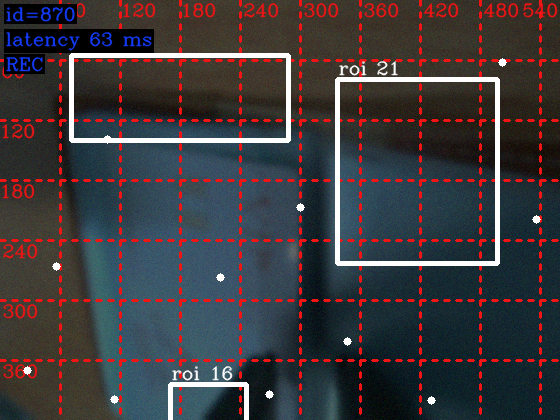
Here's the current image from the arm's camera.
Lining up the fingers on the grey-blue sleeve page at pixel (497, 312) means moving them 3.0 centimeters to the right and 2.7 centimeters up.
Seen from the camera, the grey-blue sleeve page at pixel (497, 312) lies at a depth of 7.2 centimeters.
